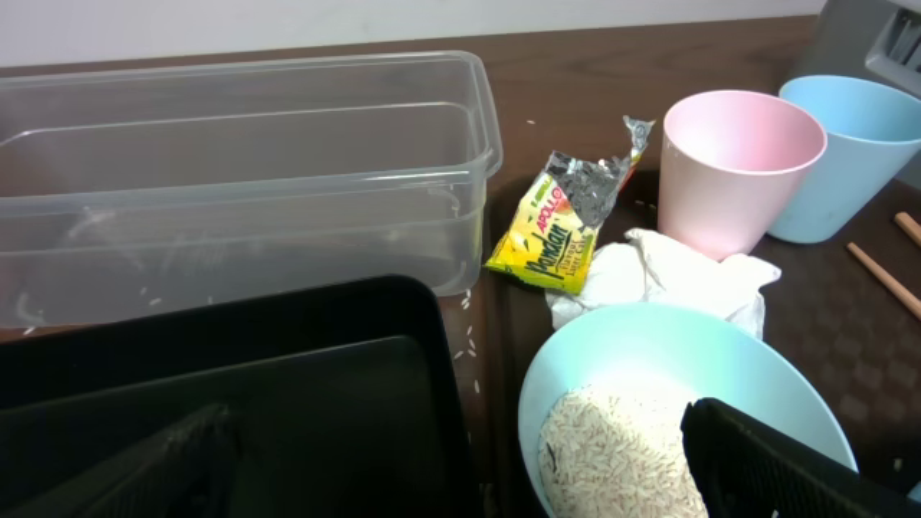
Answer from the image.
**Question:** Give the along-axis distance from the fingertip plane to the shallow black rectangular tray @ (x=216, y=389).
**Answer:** ~116mm

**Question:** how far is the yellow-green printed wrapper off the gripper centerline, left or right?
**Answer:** 61mm to the right

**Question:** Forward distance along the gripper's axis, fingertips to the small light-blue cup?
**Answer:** ~173mm

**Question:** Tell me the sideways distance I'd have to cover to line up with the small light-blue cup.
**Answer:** 203mm to the right

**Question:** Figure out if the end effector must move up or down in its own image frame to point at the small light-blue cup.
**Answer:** up

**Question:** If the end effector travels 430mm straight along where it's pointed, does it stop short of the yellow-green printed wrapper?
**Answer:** nope

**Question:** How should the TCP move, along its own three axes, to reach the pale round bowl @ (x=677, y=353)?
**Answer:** 98mm to the right / 61mm down / 103mm forward

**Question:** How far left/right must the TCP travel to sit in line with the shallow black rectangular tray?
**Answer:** 128mm to the left

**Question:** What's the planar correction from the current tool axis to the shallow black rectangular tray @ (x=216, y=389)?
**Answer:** 128mm to the left / 94mm down

